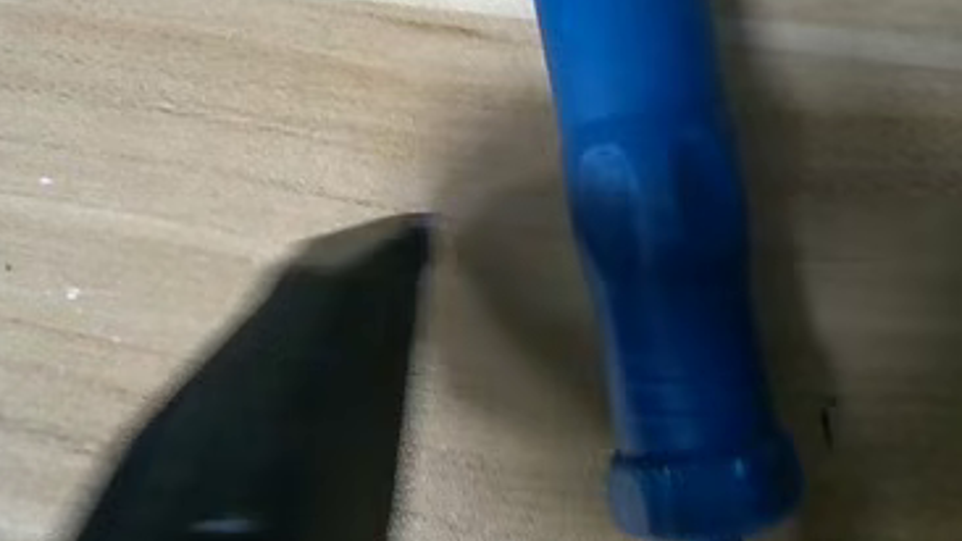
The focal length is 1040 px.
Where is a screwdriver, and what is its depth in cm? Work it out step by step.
Pixel: (642, 198)
Opposite edges: (567, 212), (743, 179)
Span in the image = sqrt((743 - 567)^2 + (212 - 179)^2) = 179 px
Physical span: about 1.8 cm
Depth = focal length * physical span / span in the image = 1040 * 1.8 / 179 = 10.5 cm
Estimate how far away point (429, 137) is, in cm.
12.2
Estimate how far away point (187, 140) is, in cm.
12.5
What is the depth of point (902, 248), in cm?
11.2
